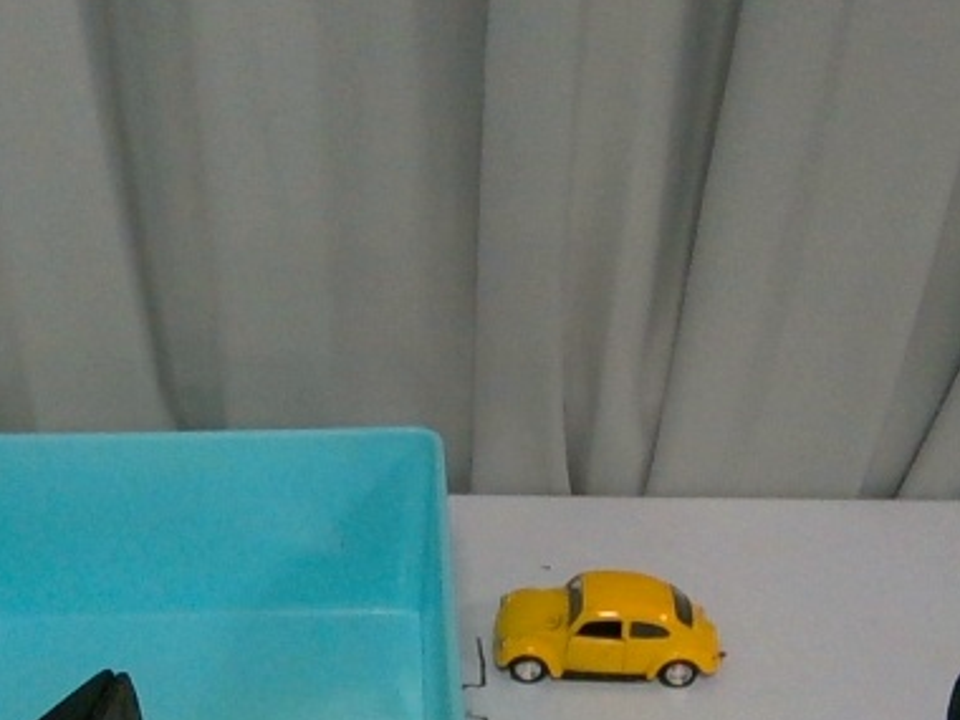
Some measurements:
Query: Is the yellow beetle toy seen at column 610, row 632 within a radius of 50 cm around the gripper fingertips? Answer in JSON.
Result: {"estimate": true}
